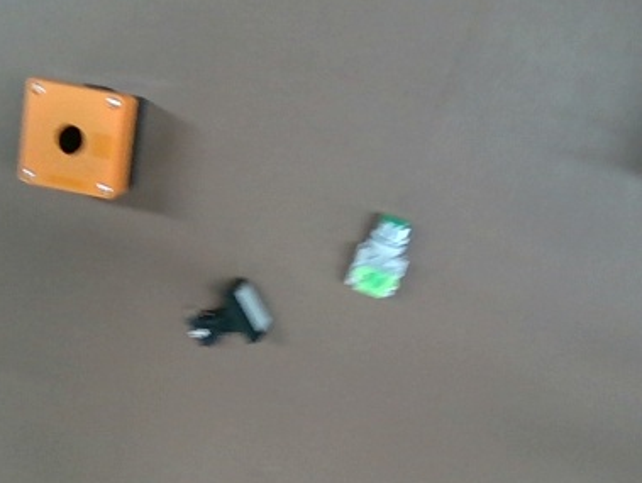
The green-and-white switch located at (378, 258) is how far from the camera? (in inches) No need to be exact.
21in
How far from the camera would you say the surface at (336, 416) is? (in inches) No need to be exact.
23in
Distance from camera to the surface at (224, 224): does it exceed 16in?
yes
